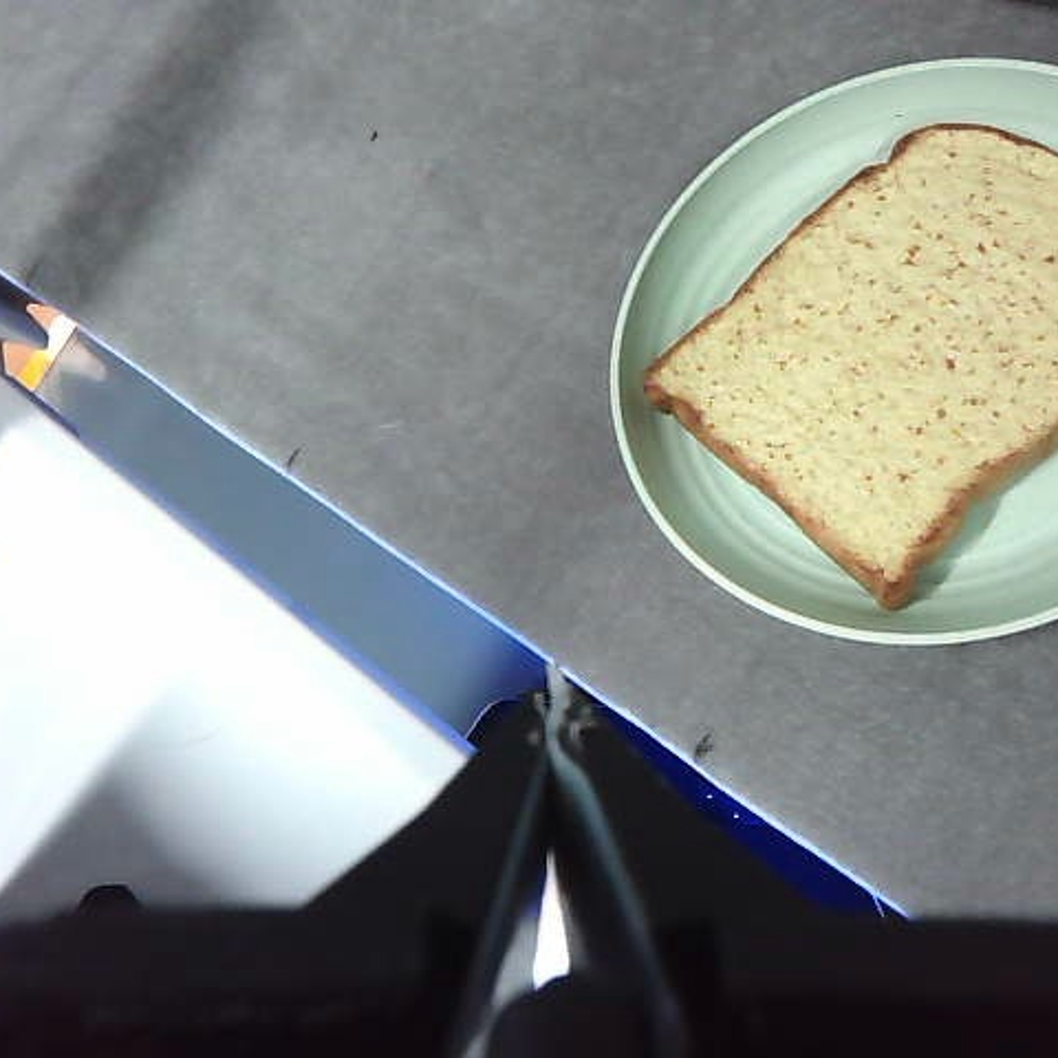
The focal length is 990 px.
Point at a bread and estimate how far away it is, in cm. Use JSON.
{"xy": [907, 353], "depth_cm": 31.9}
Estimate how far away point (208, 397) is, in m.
0.461
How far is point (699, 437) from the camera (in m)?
0.338
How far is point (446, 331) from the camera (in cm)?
41.6
